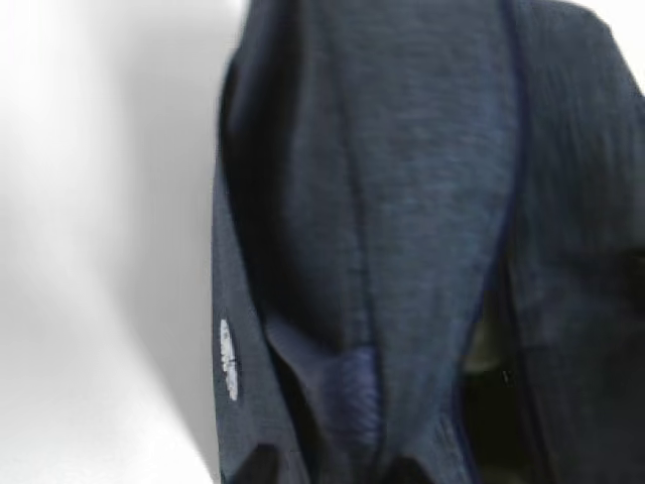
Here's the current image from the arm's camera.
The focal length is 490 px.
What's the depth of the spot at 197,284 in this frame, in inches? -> around 12.2in
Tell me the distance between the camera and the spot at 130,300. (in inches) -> around 11.5in
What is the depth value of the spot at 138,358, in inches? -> around 11.3in
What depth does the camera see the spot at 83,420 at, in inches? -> around 10.6in
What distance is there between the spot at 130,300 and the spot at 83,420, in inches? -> around 2.6in
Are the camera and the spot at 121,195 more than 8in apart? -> yes
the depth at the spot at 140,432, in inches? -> around 11.0in
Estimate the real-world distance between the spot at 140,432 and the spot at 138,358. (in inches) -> around 1.6in
